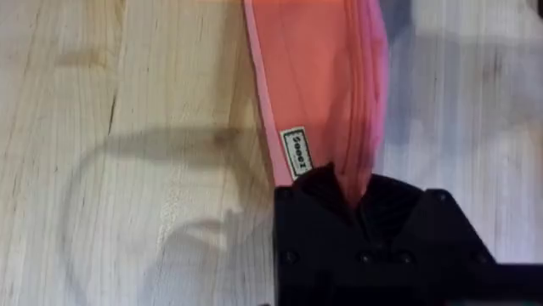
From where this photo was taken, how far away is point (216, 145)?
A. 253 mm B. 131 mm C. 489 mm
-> A
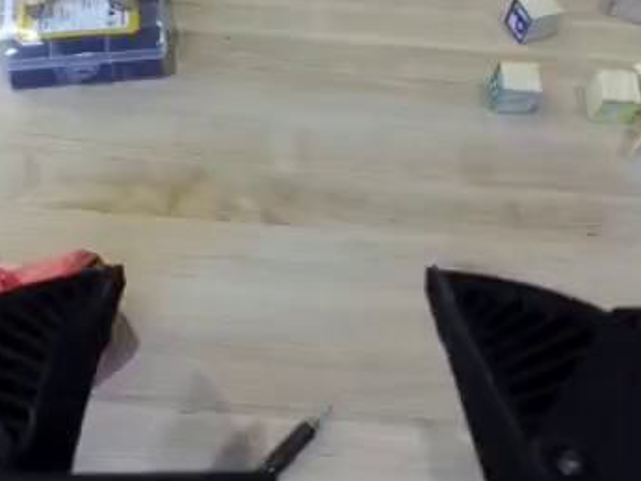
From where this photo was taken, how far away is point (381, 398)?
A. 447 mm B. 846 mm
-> A
